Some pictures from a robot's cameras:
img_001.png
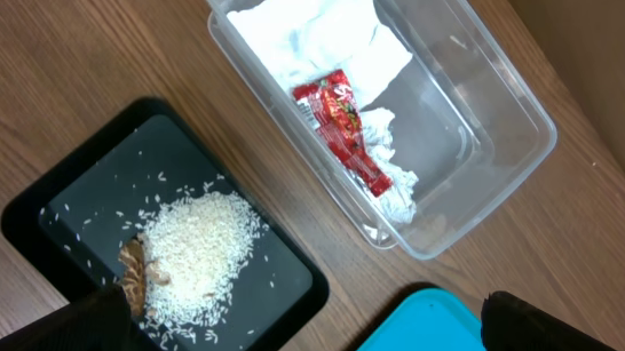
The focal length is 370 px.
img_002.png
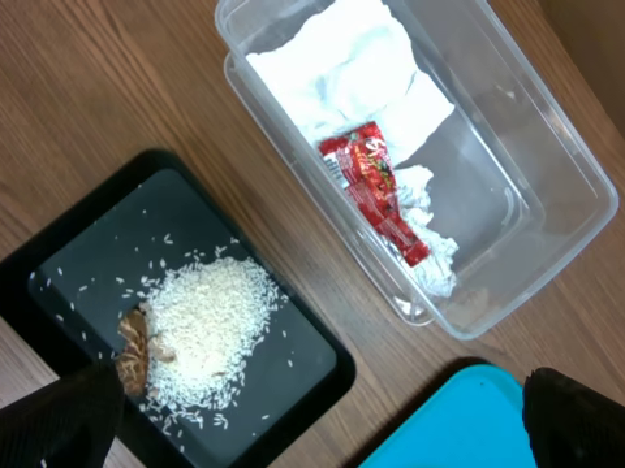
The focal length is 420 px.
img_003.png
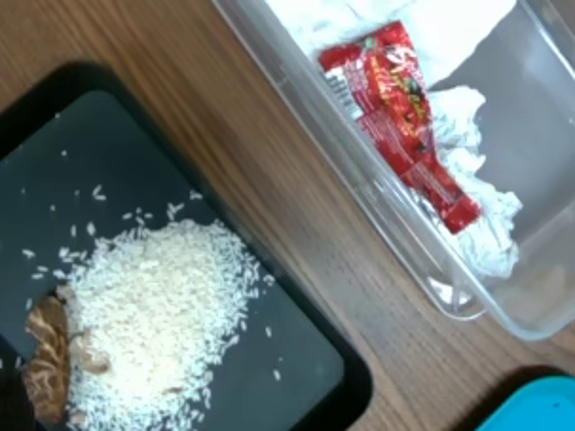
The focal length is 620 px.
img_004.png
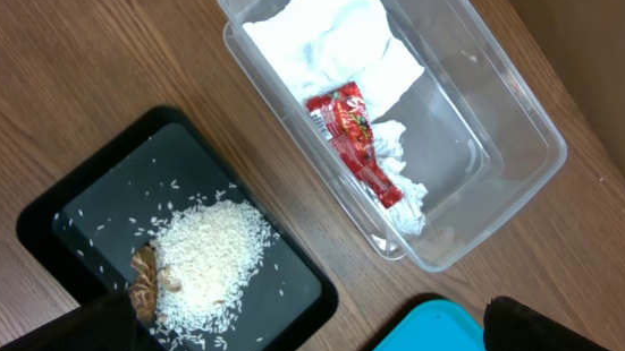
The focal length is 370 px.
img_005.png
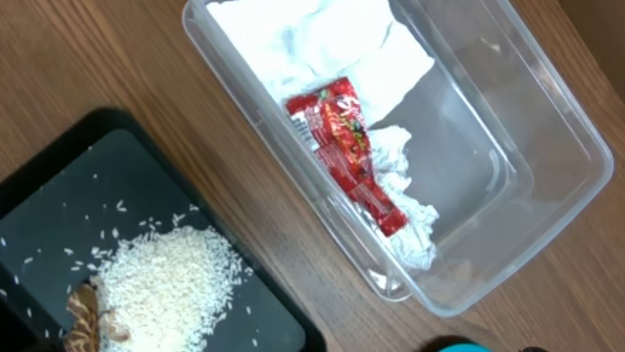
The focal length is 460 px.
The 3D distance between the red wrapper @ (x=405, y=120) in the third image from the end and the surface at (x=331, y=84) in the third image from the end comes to 2.0 inches.
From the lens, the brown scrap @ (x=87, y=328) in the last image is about 13.6 inches away.
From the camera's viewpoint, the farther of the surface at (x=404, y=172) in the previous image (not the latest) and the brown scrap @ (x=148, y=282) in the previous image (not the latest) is the surface at (x=404, y=172) in the previous image (not the latest).
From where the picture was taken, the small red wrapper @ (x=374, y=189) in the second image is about 15.0 inches away.
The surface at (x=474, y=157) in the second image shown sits 16.9 inches from the camera.
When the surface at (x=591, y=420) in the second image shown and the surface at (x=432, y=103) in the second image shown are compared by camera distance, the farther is the surface at (x=432, y=103) in the second image shown.
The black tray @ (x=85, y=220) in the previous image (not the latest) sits 14.6 inches from the camera.
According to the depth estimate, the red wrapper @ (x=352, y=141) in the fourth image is 14.7 inches from the camera.
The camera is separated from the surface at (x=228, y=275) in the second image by 15.5 inches.
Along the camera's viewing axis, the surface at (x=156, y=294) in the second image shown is 15.1 inches out.
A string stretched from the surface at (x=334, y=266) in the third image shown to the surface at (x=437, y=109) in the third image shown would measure 4.9 inches.
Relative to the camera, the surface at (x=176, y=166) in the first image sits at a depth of 15.2 inches.
